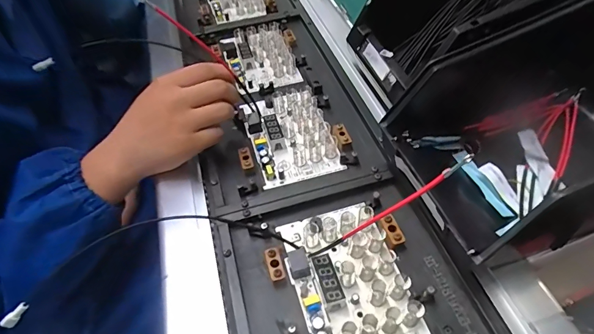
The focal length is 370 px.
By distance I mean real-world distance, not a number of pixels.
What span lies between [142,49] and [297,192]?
46.6 cm

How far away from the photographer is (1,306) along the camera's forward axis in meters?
0.334

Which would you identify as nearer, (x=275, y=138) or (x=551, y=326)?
(x=551, y=326)

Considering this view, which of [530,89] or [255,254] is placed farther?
[530,89]

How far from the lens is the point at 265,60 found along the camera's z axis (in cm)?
52.0

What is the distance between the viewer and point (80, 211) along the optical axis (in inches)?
13.73

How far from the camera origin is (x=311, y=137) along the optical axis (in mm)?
413

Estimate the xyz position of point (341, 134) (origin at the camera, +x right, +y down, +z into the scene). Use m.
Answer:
(0.050, -0.036, 0.406)

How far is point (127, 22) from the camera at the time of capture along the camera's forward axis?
0.632m

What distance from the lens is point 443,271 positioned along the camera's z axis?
314 millimetres

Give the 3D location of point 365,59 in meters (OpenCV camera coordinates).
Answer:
(0.084, -0.130, 0.445)

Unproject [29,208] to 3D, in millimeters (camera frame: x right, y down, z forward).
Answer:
(-243, 37, 332)

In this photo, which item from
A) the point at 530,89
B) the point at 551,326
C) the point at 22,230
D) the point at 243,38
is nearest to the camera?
the point at 551,326

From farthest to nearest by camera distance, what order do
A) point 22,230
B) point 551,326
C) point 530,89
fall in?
point 530,89 > point 22,230 > point 551,326

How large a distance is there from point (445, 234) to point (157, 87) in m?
0.291

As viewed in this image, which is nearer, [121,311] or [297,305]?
[297,305]

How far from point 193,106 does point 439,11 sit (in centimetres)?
32.8

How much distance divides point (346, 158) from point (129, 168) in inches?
8.64

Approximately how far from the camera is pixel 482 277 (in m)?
0.288

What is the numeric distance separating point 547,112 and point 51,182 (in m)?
0.496

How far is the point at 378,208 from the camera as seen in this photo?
353 millimetres

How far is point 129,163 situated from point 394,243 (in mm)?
262

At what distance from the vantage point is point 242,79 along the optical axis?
0.484m
